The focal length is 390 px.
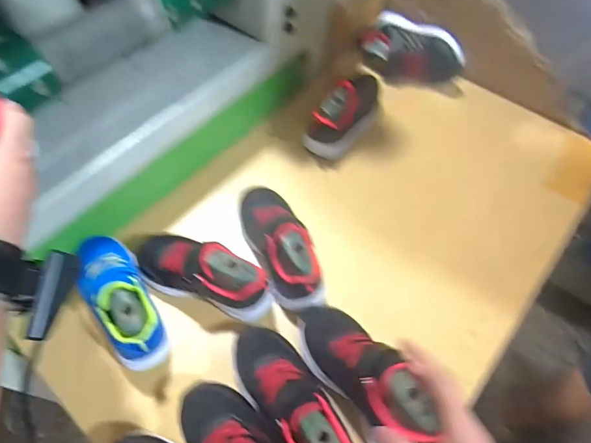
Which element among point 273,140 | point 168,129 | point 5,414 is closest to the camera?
point 168,129

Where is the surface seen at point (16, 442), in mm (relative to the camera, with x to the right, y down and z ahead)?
(-746, 591, 979)

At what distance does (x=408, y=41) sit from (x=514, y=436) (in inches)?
44.95

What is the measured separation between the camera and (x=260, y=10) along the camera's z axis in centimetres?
53.2

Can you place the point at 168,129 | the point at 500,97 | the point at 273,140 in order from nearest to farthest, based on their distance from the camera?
1. the point at 168,129
2. the point at 273,140
3. the point at 500,97

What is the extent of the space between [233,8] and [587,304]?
1.234 metres

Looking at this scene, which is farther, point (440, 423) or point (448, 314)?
point (448, 314)

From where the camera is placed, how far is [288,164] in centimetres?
62.0

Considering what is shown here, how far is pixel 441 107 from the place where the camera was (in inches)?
27.87

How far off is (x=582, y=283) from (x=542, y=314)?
14.0 centimetres

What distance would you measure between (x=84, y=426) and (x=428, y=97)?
2.289 ft

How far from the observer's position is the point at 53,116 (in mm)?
462

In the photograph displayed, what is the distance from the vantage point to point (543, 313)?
1.242 metres

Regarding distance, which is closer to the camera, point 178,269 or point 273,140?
point 178,269

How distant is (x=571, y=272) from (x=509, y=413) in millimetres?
453

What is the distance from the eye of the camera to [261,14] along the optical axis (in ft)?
1.760

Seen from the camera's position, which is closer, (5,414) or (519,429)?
(5,414)

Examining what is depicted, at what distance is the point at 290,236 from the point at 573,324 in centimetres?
118.5

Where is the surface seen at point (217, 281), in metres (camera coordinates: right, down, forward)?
(-0.091, 0.069, 0.441)

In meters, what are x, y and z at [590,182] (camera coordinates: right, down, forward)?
(0.427, -0.057, 0.609)

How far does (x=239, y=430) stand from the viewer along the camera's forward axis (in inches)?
14.37

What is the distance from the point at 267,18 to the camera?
1.766 feet

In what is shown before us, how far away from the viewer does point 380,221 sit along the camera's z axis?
58.8 cm
